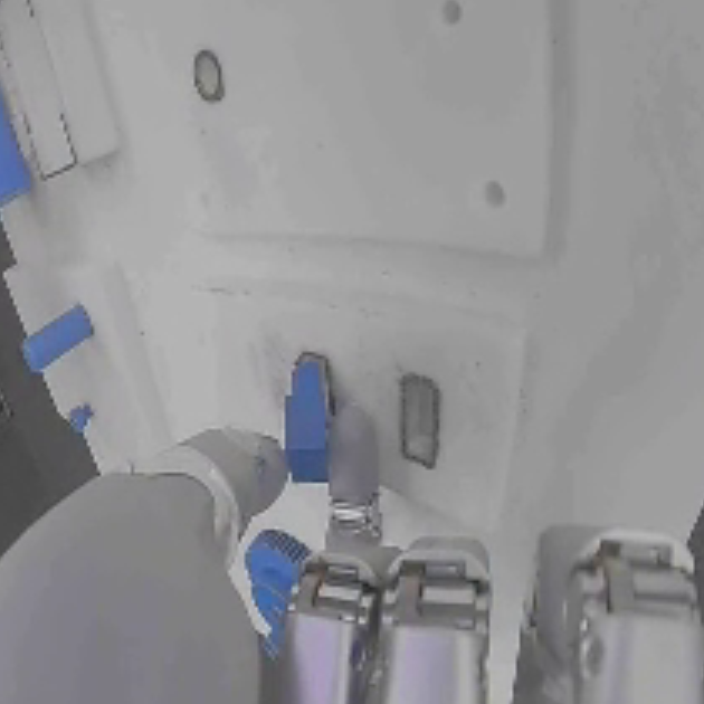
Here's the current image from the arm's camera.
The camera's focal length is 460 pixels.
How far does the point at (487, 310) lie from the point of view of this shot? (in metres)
0.115 m
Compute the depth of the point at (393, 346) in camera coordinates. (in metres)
0.126 m
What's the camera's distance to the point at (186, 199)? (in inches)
5.8 in
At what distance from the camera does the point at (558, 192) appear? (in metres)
0.096 m
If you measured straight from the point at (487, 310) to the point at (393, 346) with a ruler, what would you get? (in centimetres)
2.6 cm
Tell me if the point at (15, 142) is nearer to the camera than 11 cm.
no
